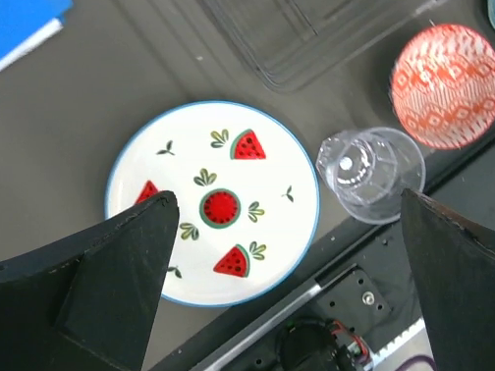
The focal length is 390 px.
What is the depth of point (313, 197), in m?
0.400
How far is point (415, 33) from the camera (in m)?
0.411
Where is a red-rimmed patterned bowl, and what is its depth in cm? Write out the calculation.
Location: (447, 80)
Edge pixels: (447, 25), (447, 148)
Span in the image = 148 - 25 = 123 px
True span ≈ 11.8 cm
Distance from the camera = focal length × true span / span in the image = 390 × 11.8 / 123 = 37.4 cm
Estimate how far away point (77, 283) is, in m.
0.080
